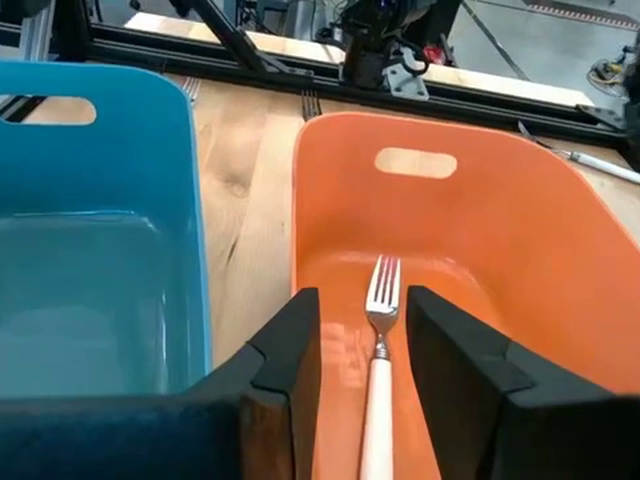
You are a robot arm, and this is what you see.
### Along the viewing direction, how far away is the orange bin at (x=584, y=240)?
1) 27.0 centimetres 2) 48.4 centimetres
1

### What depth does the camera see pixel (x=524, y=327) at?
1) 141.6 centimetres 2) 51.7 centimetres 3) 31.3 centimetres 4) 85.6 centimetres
3

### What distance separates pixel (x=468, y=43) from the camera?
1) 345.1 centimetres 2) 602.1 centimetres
1

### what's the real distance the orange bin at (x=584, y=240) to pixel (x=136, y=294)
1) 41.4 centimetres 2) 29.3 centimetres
2

